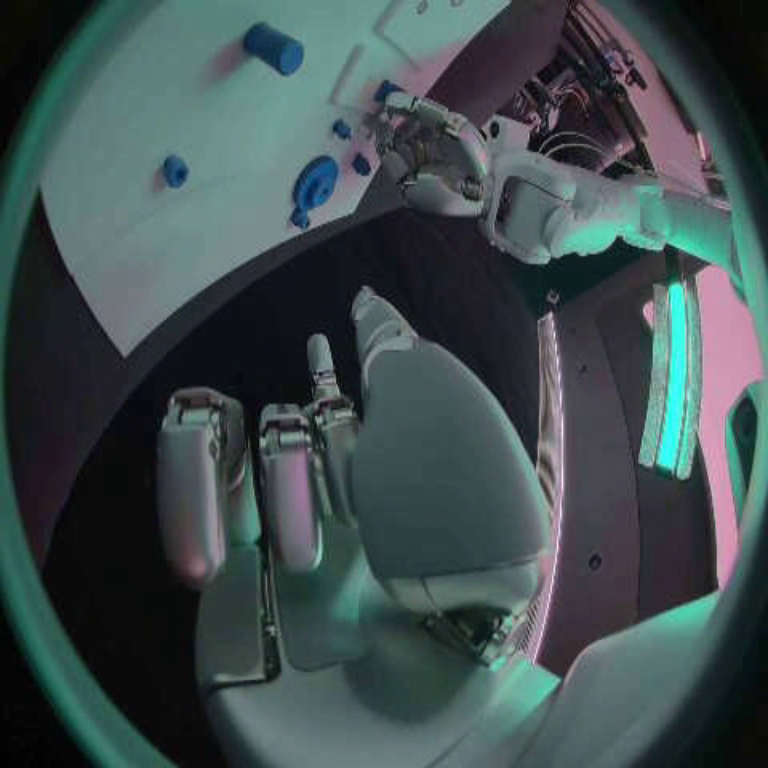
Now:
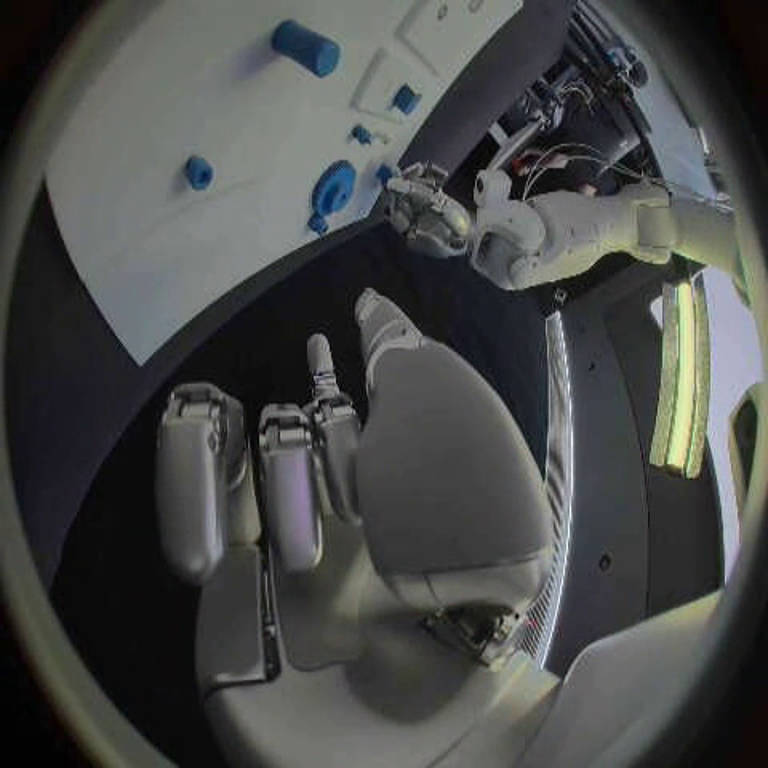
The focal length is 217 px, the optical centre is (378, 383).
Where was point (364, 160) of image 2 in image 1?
[345, 155]
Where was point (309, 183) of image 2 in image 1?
[289, 178]
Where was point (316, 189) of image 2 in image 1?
[296, 185]
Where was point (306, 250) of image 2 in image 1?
[289, 245]
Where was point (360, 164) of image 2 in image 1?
[342, 159]
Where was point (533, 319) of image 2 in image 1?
[526, 320]
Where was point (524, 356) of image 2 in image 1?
[516, 356]
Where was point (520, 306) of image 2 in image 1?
[513, 307]
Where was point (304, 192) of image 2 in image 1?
[285, 188]
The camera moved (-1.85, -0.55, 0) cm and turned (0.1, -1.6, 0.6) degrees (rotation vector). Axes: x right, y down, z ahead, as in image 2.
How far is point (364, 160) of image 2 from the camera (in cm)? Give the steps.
In image 1: (345, 155)
Lens distortion: too large to triangulate
Depth ≈ 21.3 cm
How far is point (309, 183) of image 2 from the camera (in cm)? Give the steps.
In image 1: (289, 178)
Lens distortion: too large to triangulate
Depth ≈ 17.8 cm
